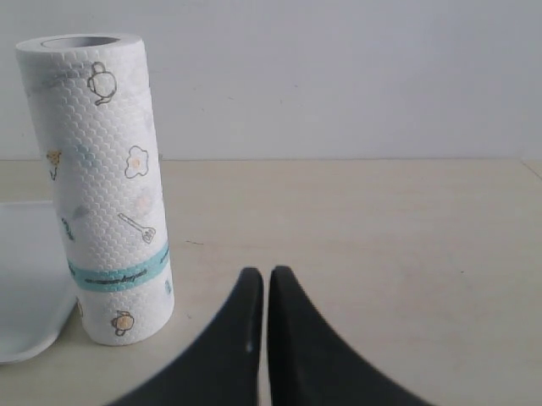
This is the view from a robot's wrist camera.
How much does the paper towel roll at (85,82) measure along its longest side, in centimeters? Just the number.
25.4
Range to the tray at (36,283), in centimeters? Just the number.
43.7
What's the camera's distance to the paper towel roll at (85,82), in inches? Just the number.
10.5
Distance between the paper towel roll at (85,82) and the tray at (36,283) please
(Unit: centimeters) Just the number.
26.9
